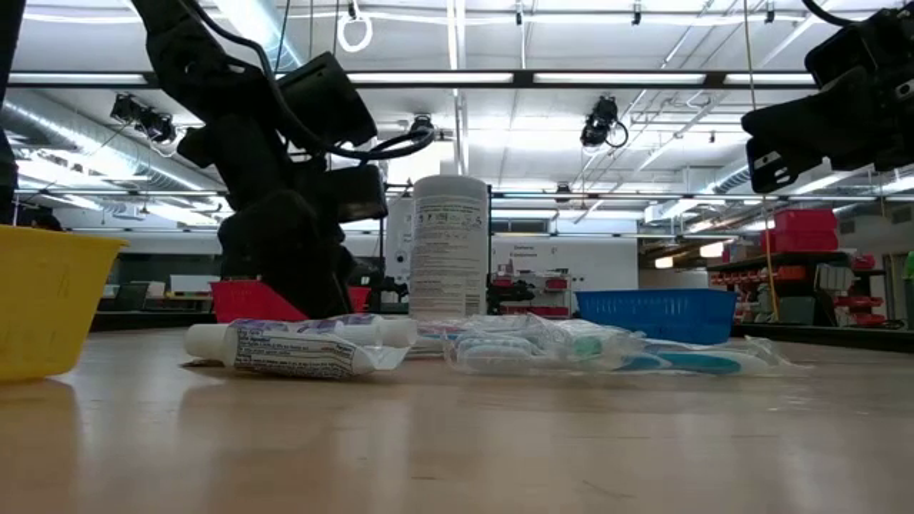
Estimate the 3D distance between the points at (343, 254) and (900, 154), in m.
0.470
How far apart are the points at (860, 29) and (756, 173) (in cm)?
13.4
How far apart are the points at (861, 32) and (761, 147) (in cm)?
12.0
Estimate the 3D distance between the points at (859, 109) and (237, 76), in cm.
45.8
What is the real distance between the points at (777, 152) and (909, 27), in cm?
11.5
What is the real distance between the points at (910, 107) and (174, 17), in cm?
57.1
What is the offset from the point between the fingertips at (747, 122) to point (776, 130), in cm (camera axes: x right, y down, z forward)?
1.6, 0.9, -0.9
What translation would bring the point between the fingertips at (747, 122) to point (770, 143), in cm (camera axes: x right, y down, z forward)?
2.2, 1.5, 0.7
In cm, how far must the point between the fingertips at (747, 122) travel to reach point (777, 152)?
4.1
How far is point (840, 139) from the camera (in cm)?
33.8
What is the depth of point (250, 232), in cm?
28.1
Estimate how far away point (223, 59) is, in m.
0.358
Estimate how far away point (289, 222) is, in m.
0.282
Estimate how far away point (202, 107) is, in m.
0.374
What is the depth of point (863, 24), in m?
0.358
